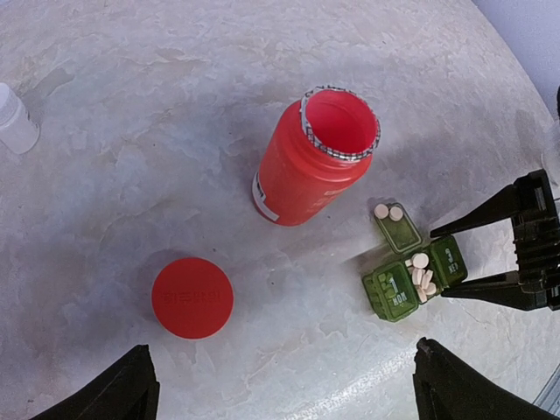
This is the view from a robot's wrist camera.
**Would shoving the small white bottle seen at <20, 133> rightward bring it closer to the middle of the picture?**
yes

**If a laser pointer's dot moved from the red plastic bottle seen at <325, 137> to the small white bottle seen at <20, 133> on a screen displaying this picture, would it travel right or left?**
left

